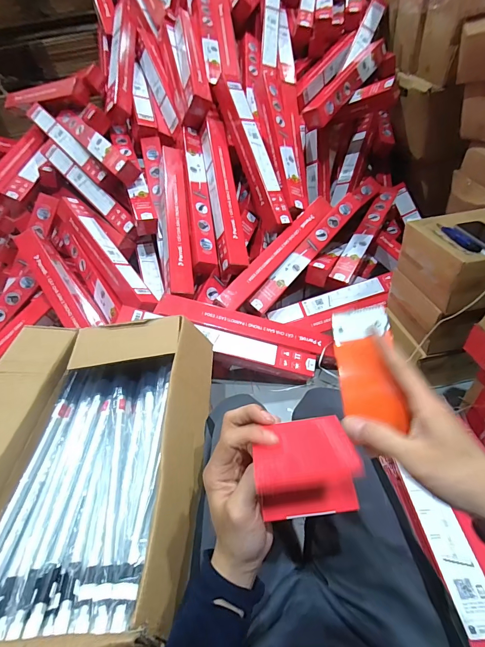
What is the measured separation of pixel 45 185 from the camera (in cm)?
179.5

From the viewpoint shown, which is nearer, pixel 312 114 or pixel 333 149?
pixel 312 114

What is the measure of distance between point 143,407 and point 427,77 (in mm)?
1972

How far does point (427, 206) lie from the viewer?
6.346 feet

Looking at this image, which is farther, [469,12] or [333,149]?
[333,149]

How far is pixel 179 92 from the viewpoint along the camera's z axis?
1.637m

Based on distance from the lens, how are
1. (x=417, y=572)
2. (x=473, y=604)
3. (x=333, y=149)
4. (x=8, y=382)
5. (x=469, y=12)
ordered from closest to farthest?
(x=417, y=572) < (x=473, y=604) < (x=8, y=382) < (x=469, y=12) < (x=333, y=149)

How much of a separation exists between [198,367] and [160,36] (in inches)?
75.32

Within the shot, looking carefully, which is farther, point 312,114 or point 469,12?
point 312,114

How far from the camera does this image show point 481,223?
3.292ft

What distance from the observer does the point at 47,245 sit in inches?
53.81

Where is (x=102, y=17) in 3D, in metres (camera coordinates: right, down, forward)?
(-0.737, -1.616, 1.794)

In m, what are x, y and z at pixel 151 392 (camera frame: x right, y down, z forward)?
(-0.236, 0.181, 0.885)

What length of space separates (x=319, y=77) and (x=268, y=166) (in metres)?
0.890

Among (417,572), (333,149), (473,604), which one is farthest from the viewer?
(333,149)

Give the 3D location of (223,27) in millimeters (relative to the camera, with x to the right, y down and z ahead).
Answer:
(-96, -1502, 1723)

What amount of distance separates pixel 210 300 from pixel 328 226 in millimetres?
619

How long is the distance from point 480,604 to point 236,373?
94.0 centimetres

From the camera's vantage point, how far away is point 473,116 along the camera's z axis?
1.267m

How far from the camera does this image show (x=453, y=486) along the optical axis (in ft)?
0.819

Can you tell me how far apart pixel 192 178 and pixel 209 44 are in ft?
2.516

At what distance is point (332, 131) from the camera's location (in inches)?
71.52

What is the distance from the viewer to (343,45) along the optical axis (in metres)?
1.923
